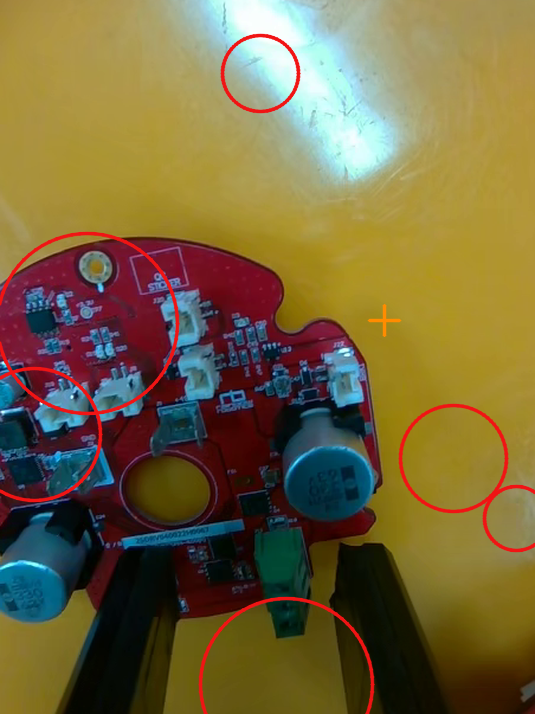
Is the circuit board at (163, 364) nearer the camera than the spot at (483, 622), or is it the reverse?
the circuit board at (163, 364)

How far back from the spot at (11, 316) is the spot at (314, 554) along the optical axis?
~0.025 m

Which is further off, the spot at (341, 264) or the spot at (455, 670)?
the spot at (455, 670)

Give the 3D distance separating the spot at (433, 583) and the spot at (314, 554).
~0.029 m

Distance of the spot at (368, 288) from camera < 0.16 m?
yes

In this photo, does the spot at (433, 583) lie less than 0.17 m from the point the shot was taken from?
yes

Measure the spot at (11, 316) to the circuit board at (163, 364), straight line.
~0.030 m

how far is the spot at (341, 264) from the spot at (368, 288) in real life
~0.008 m

